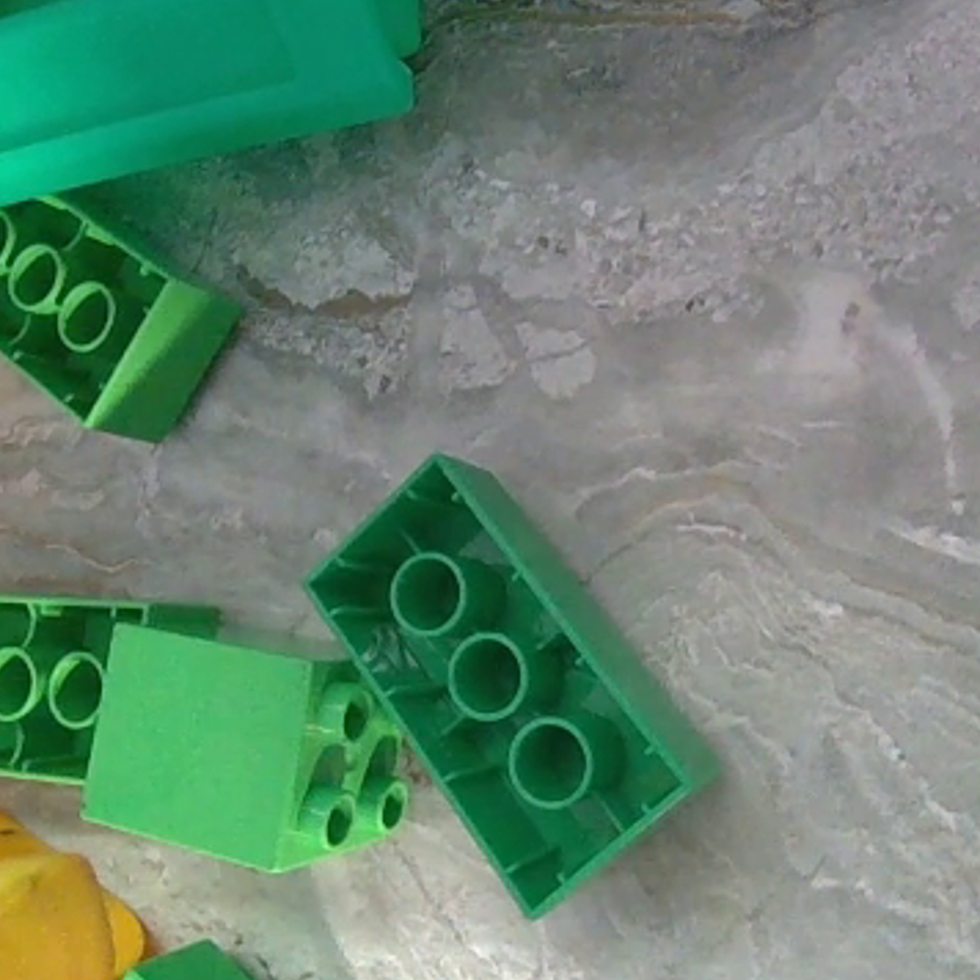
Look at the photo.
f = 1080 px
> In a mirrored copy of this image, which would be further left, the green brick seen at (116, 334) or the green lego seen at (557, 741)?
the green lego
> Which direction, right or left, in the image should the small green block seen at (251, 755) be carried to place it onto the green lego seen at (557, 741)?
right
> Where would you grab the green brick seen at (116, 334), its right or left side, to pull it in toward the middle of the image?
right
